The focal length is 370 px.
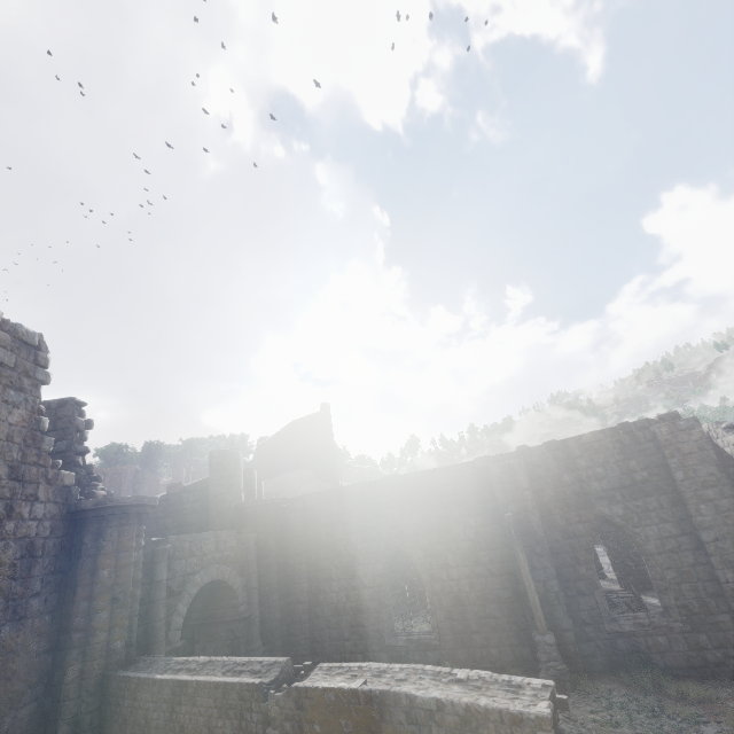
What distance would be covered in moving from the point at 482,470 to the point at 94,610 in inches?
495

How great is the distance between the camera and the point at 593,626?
11719mm

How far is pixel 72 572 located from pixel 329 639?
9713mm

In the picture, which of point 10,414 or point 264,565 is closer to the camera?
point 10,414

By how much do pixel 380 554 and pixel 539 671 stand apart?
624 cm

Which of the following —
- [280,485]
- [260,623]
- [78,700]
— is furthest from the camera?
[280,485]

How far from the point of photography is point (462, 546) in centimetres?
1381

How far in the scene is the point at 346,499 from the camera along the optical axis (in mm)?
16250

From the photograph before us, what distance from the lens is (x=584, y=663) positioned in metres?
11.5

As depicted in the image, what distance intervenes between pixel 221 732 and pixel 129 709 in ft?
9.86

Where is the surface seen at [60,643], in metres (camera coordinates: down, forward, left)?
(6.70, 8.88, 7.42)

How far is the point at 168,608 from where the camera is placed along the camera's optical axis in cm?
1112

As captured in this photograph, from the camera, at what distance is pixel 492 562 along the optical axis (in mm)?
13289

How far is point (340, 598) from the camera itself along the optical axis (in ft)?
49.1

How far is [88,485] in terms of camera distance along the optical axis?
1212 centimetres

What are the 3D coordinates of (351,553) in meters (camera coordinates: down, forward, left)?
(7.79, 15.34, 0.65)

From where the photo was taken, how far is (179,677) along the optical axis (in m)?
7.66

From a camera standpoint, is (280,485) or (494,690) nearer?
(494,690)

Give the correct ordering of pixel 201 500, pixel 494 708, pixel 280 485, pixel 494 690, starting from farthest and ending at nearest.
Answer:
pixel 280 485 → pixel 201 500 → pixel 494 690 → pixel 494 708

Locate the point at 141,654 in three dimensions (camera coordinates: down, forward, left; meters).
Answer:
(7.87, 10.05, 6.17)

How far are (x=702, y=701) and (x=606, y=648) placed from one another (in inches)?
98.1

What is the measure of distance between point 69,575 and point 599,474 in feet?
53.3

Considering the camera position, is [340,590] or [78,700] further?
[340,590]
